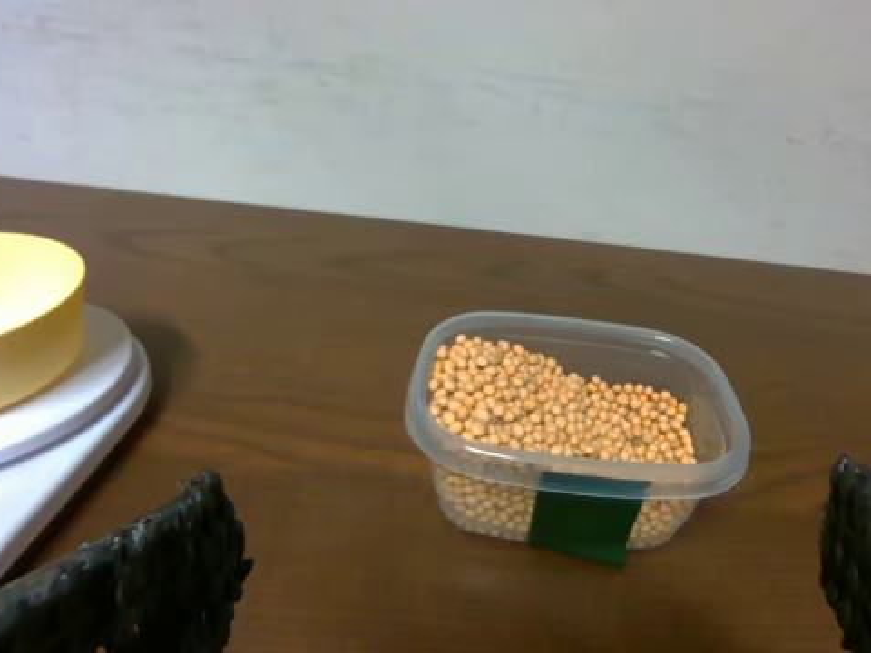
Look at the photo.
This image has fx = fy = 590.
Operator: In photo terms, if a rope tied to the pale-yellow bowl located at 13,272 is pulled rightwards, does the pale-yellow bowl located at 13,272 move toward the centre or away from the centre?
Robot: toward the centre
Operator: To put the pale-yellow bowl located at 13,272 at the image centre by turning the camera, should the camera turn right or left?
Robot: left
